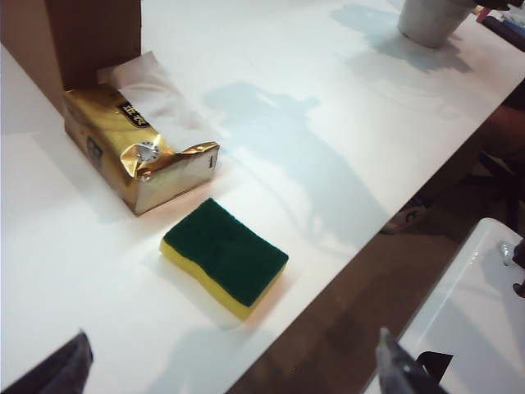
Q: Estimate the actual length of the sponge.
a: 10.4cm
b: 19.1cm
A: a
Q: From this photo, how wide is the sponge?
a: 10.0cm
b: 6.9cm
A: b
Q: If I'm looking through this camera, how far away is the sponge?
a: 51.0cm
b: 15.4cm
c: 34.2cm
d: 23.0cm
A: c
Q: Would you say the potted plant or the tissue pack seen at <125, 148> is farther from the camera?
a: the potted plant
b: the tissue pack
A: a
